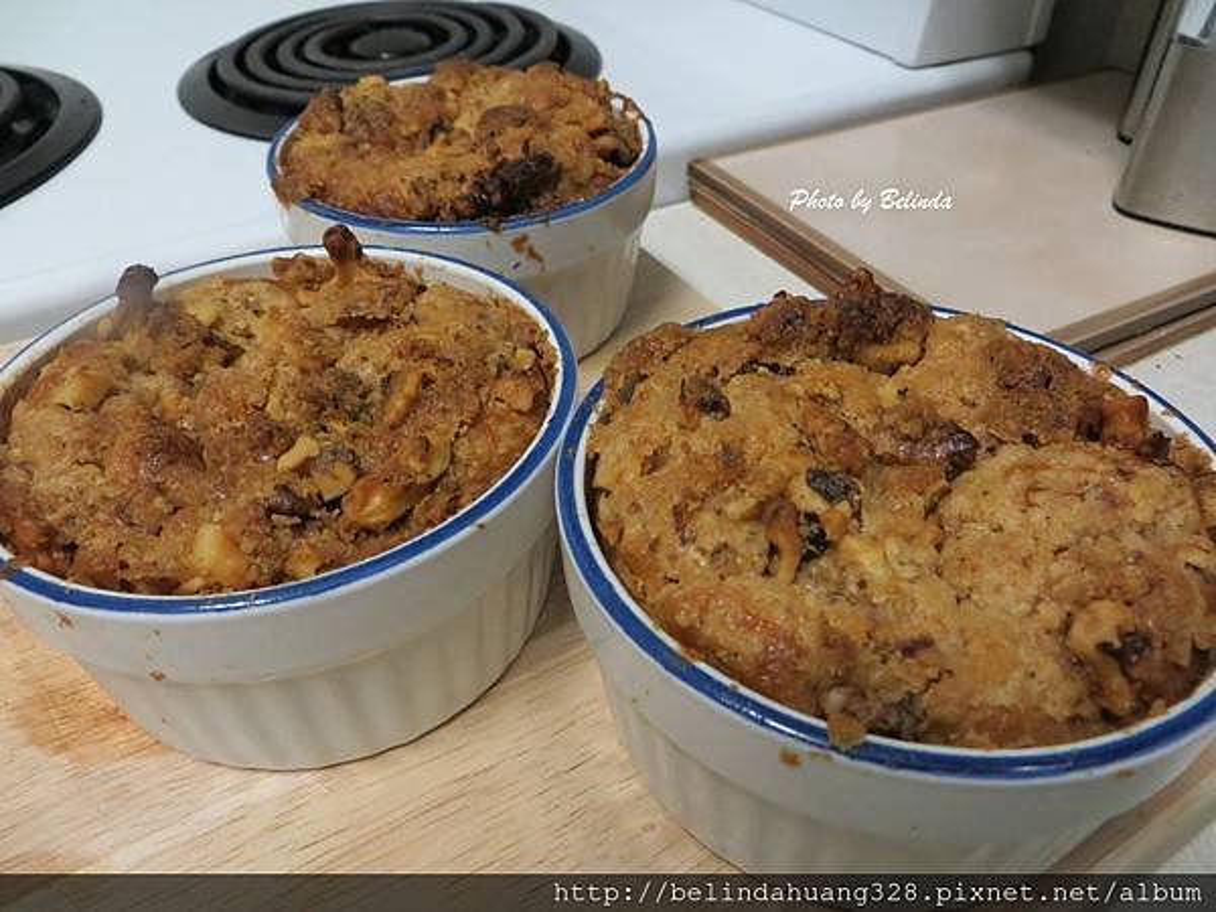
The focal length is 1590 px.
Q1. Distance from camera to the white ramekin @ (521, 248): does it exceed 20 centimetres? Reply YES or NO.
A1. YES

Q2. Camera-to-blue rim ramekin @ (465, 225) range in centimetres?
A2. 39.3

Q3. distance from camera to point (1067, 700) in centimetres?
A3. 28.5

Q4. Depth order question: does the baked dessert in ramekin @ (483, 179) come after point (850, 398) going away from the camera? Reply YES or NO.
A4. YES

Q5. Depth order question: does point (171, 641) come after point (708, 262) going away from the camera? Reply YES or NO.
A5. NO

